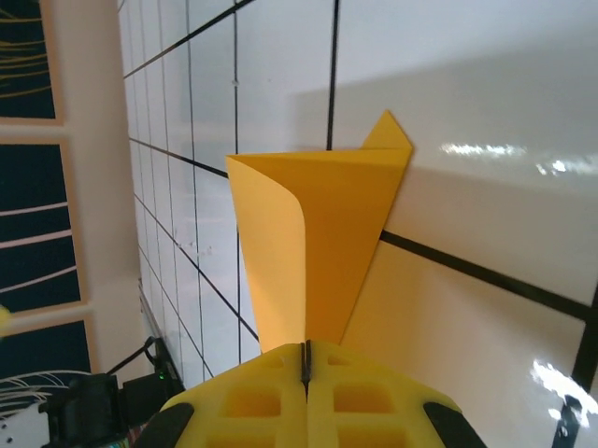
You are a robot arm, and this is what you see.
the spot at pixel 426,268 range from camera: 0.115 metres
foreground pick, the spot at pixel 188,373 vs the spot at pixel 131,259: the spot at pixel 188,373
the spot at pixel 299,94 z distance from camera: 0.165 metres
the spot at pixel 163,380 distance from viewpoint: 0.506 metres
